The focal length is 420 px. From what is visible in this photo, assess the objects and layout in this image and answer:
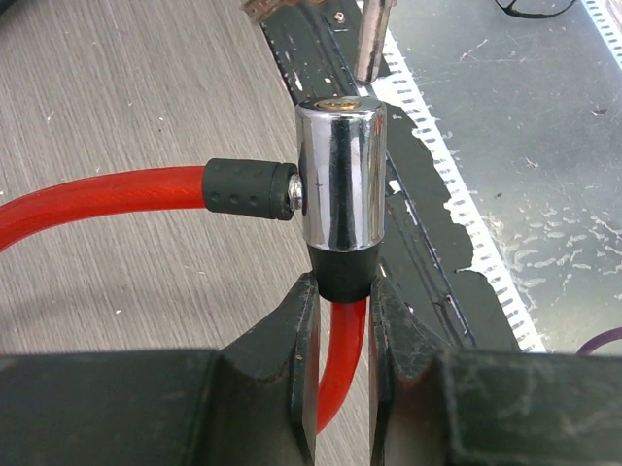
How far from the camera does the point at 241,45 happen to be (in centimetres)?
36.7

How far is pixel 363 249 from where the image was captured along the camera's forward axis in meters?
0.12

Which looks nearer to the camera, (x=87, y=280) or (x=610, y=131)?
(x=87, y=280)

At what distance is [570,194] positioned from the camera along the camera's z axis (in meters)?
0.42

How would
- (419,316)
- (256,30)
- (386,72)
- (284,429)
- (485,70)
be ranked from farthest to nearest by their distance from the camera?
(485,70) → (386,72) → (256,30) → (419,316) → (284,429)

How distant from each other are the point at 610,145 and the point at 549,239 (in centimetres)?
17.8

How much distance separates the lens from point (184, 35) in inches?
13.95

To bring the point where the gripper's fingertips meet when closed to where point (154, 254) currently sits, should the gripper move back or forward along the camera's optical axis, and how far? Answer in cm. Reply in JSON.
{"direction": "forward", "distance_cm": 14.6}

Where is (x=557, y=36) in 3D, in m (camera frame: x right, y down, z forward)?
(0.309, -0.247, 0.497)

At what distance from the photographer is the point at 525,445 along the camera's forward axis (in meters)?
0.03

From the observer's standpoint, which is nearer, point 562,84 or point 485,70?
point 485,70

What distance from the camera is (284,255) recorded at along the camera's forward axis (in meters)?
0.32

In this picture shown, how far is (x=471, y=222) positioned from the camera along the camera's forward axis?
1.222ft

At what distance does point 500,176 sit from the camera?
0.40 meters

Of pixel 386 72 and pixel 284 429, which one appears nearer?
pixel 284 429

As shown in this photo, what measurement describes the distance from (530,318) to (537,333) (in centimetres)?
1.4

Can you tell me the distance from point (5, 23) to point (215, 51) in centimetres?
14.2

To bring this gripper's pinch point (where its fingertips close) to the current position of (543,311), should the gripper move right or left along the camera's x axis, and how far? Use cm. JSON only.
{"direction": "right", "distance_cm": 20.2}

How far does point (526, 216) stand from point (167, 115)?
13.12 inches

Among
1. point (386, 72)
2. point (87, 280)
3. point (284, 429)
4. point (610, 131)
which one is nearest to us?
point (284, 429)

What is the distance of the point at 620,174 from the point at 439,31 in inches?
10.45

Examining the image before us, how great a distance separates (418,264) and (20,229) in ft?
0.90

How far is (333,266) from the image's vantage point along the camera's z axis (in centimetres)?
12.1

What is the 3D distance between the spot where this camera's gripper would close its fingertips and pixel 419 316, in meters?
0.21

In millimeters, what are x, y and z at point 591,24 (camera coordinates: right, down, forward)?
(376, -280, 526)

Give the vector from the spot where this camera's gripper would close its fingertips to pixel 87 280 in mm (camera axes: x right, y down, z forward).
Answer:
(-152, 11, 131)

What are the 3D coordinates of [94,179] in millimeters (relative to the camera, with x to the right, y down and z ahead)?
(-67, -17, 137)
